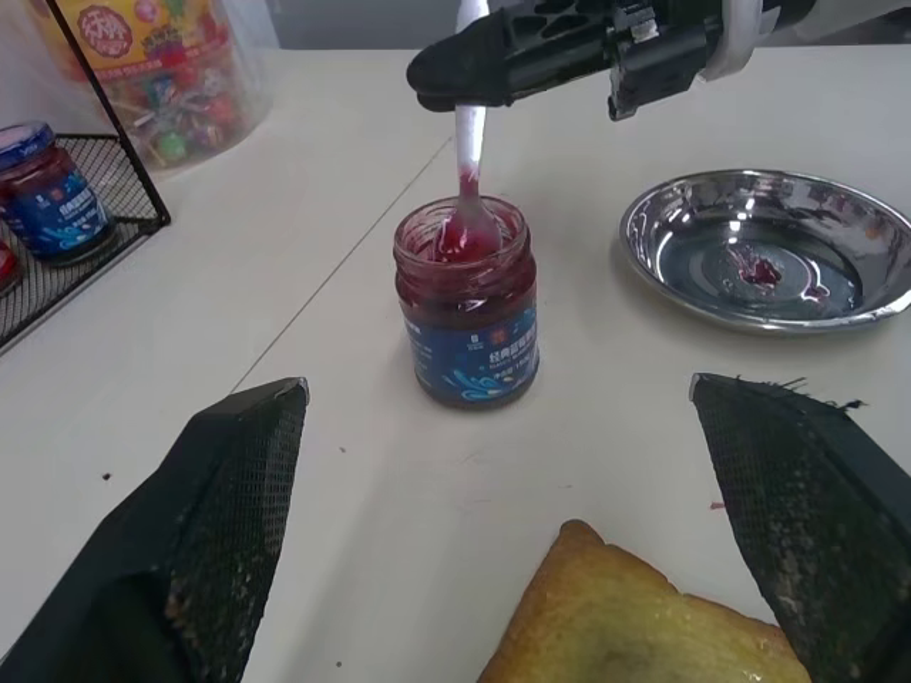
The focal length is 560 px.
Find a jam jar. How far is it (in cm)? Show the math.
Location: (470, 312)
Edges: (402, 308), (534, 297)
Size in pixels = sqrt((534 - 402)**2 + (308 - 297)**2) = 132 px
Real size ~ 5.4 cm
Depth = focal length * real size / size in pixels = 560 * 5.4 / 132 = 22.9 cm
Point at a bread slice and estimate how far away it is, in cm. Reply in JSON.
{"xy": [599, 618], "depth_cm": 16.7}
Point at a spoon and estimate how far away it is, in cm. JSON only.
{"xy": [470, 238], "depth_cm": 22.3}
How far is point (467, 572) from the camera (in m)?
0.210
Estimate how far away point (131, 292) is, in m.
0.385
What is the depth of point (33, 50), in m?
0.468
